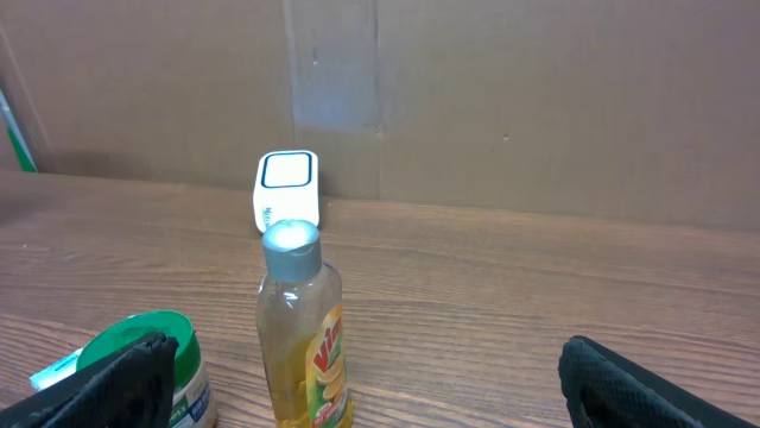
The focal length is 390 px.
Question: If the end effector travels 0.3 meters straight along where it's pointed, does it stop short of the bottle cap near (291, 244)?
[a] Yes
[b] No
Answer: b

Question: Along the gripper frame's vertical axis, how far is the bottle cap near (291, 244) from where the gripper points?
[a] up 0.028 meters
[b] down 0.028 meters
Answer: b

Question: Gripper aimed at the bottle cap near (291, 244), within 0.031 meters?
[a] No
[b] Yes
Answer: a

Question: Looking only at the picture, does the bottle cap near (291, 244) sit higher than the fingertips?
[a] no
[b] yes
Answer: b

